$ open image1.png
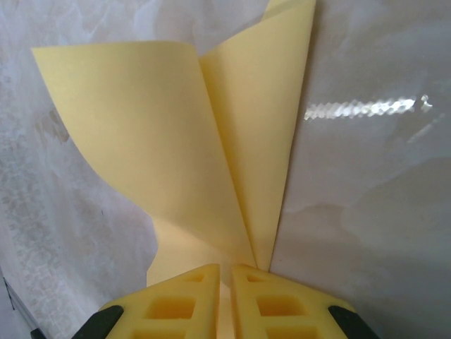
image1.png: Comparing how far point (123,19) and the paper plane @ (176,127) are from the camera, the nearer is the paper plane @ (176,127).
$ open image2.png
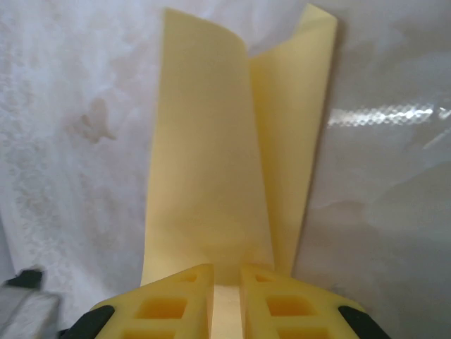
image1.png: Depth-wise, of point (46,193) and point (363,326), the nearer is point (363,326).
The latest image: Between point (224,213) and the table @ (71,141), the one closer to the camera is point (224,213).
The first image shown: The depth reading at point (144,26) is 4 inches.
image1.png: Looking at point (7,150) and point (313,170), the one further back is point (7,150).
